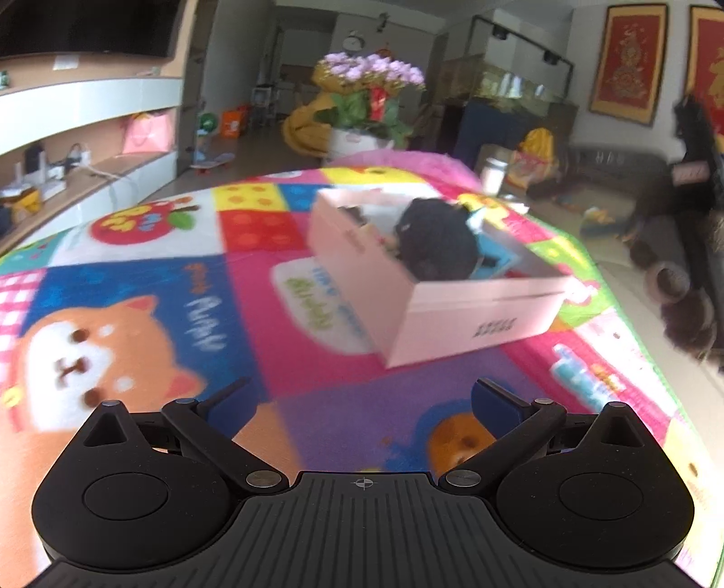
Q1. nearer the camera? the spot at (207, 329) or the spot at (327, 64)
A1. The spot at (207, 329)

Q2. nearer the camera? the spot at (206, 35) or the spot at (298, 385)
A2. The spot at (298, 385)

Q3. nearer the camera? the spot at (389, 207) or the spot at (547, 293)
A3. The spot at (547, 293)

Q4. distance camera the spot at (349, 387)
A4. 21.1 centimeters

